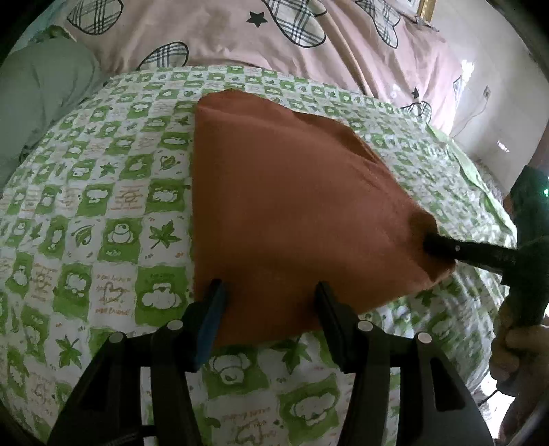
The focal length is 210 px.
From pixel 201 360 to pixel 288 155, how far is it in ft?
0.596

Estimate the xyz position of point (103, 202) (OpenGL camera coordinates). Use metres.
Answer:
(-0.161, 0.027, -0.157)

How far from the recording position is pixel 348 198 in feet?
0.595

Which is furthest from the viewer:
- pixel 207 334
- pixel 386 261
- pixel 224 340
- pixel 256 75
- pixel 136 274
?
pixel 256 75

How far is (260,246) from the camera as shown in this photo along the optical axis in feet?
0.433

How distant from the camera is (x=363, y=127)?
1.226 feet

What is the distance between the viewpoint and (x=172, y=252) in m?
0.148

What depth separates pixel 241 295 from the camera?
117 millimetres

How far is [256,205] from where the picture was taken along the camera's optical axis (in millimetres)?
150

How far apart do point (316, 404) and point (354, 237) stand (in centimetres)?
12.5

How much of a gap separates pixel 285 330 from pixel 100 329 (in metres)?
0.126

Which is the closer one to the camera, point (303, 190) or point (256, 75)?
point (303, 190)

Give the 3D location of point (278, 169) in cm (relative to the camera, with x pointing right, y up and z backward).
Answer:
(0.7, 5.2, -17.7)

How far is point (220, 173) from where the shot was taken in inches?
6.38

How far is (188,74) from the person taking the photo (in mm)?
340

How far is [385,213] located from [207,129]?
201 mm

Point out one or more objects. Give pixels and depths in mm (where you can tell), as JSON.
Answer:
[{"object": "orange cloth", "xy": [285, 213], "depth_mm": 152}, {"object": "pink quilt", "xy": [240, 38]}, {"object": "green-and-white checked sheet", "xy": [113, 206], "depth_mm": 158}]

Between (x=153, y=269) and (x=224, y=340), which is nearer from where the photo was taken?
(x=224, y=340)
